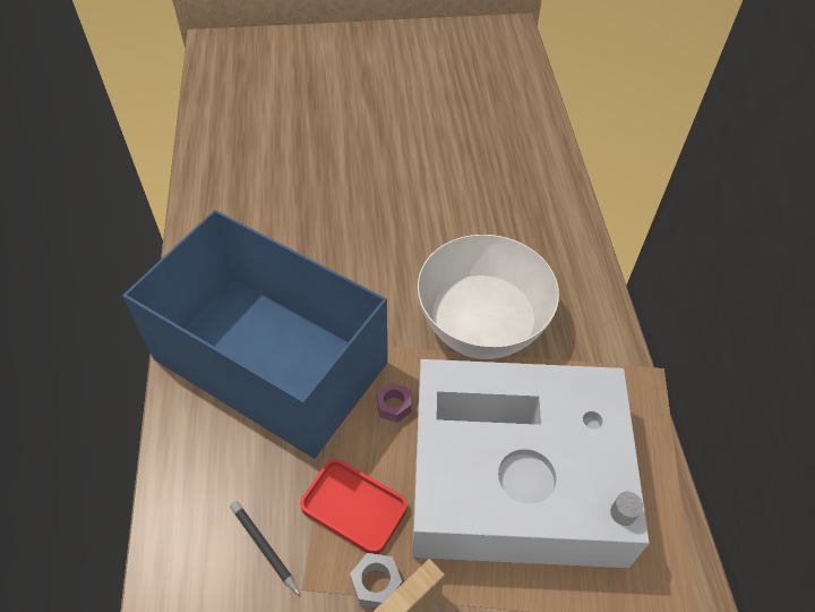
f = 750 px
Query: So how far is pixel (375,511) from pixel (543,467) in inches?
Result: 6
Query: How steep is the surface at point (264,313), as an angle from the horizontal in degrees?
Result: 0
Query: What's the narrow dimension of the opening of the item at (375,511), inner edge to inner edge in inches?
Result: 2
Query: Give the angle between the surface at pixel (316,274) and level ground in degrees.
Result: 90
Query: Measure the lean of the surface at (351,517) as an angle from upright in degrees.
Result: 90
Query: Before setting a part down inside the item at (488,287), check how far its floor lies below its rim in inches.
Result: 2
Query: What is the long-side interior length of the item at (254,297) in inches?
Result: 8
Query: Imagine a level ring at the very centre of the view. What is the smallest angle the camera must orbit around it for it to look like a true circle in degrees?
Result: 36
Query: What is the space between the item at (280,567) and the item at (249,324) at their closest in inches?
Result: 3
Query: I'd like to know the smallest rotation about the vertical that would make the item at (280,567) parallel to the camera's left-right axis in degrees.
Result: 50
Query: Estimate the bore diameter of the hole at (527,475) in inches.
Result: 2
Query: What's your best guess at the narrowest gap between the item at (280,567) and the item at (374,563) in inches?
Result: 2
